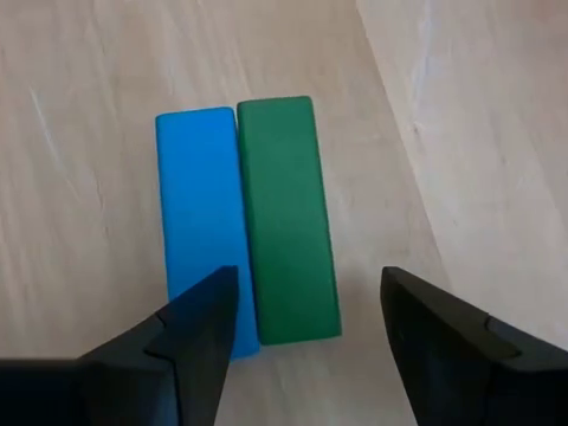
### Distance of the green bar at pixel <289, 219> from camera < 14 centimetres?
yes

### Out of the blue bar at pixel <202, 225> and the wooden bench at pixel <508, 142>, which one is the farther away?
the wooden bench

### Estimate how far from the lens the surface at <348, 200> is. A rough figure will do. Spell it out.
thirteen centimetres

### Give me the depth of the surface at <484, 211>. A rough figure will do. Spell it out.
thirteen centimetres

